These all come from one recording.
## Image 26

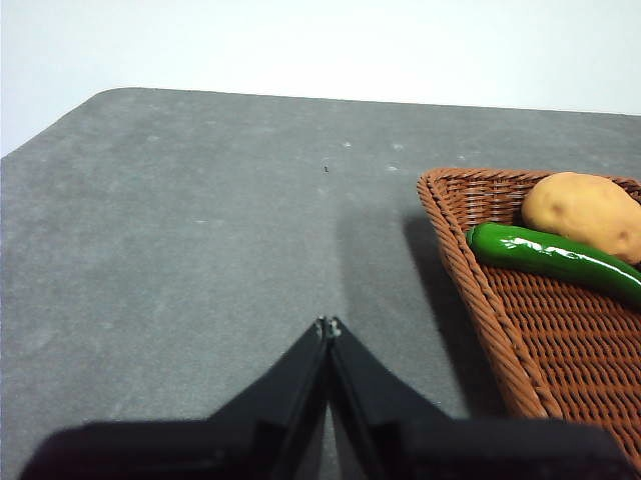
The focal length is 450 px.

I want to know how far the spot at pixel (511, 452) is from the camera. 5.2 cm.
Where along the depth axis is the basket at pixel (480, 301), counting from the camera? 23.6 cm.
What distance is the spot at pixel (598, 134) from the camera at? 66.5 cm.
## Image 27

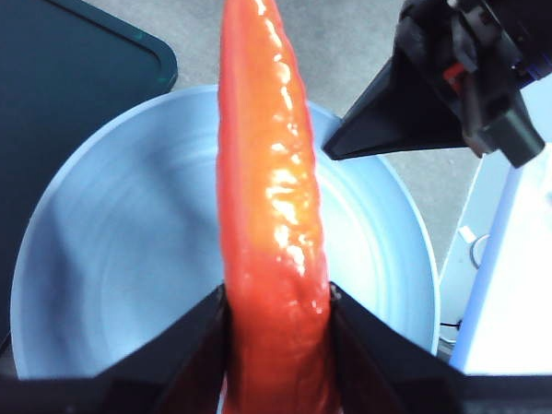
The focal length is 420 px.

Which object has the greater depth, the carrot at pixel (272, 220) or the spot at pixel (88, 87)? The spot at pixel (88, 87).
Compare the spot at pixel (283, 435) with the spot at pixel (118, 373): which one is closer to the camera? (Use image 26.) The spot at pixel (283, 435).
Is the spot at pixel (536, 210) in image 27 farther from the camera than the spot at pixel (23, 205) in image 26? No.
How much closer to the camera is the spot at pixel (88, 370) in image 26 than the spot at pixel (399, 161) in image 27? 8.8 cm.
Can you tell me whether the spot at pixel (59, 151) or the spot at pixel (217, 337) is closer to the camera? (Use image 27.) The spot at pixel (217, 337).
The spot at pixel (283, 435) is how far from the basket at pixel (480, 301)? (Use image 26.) 18.7 cm.
